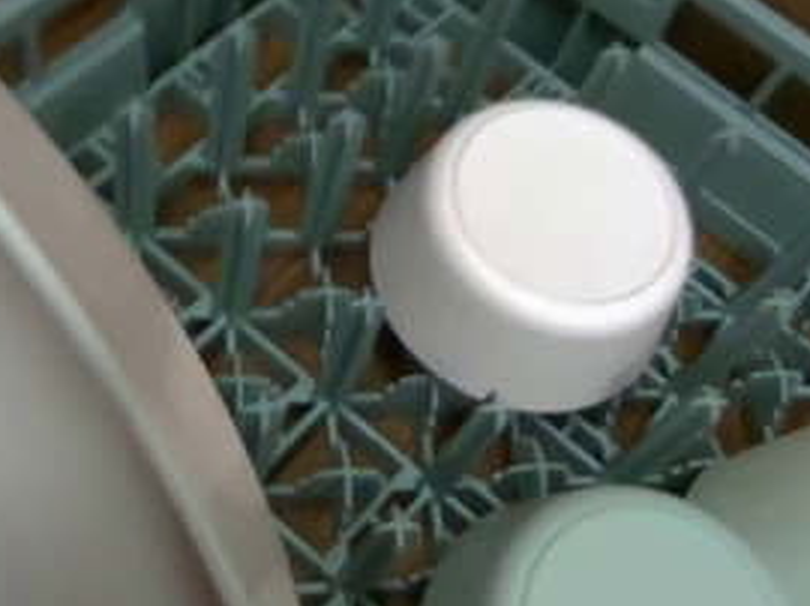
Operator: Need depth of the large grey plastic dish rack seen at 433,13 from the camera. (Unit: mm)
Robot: roughly 472 mm
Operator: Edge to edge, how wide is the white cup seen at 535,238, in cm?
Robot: roughly 10.4 cm
